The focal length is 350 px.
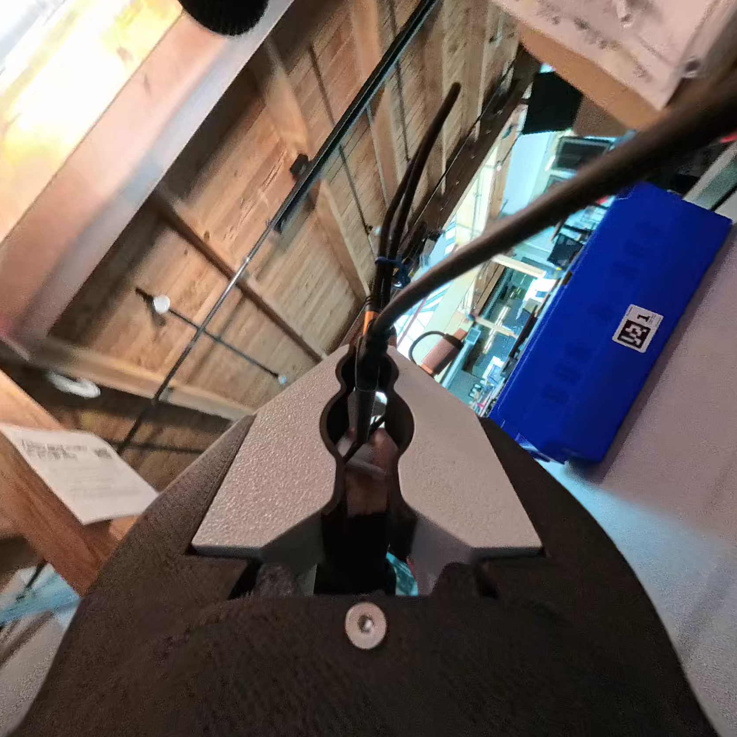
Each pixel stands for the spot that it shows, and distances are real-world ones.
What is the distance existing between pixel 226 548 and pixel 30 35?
6.633 feet

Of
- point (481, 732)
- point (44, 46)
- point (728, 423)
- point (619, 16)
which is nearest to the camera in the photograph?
point (481, 732)

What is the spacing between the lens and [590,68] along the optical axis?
0.360 m

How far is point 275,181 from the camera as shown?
3413 mm

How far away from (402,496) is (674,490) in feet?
0.751

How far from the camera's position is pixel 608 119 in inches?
65.11

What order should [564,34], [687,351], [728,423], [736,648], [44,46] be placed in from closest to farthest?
[736,648], [728,423], [687,351], [564,34], [44,46]

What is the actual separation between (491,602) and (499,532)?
0.051ft

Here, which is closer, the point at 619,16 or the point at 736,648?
the point at 736,648

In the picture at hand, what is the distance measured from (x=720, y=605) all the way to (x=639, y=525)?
0.283 feet

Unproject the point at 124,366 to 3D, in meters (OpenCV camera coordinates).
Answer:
(-1.877, -0.008, 2.687)

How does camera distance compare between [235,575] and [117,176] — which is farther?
[117,176]

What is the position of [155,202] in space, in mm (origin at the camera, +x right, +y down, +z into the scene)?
(-1478, -1142, 2463)

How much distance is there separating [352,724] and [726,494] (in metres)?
0.220

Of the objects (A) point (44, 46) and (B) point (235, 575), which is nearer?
(B) point (235, 575)

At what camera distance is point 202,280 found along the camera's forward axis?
322.1 centimetres

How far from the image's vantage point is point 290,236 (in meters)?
3.951

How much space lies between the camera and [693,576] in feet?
0.535

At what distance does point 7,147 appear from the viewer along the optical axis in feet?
4.641

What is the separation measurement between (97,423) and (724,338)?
12.030 ft

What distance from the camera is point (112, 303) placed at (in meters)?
2.628

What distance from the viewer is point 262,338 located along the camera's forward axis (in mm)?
4369

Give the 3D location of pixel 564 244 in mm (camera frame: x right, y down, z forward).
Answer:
(2118, -1336, 3911)
